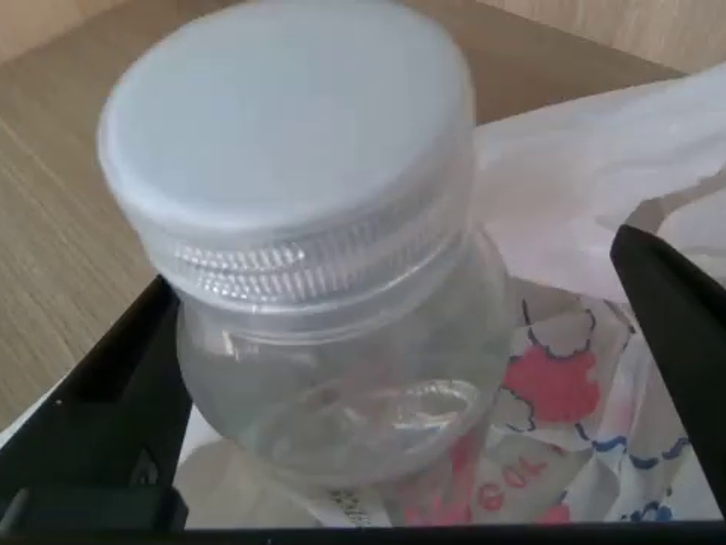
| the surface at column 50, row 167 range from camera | 349 mm |
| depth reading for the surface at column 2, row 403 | 244 mm |
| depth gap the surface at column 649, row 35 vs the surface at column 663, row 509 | 144 mm |
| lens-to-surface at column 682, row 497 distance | 158 mm |
